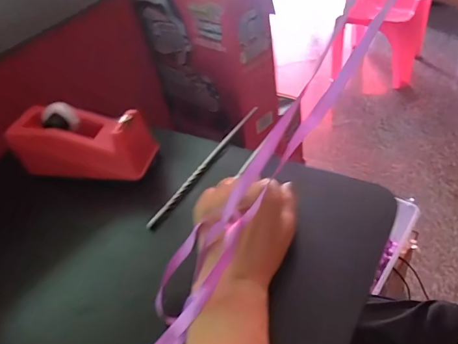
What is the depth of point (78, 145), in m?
0.404
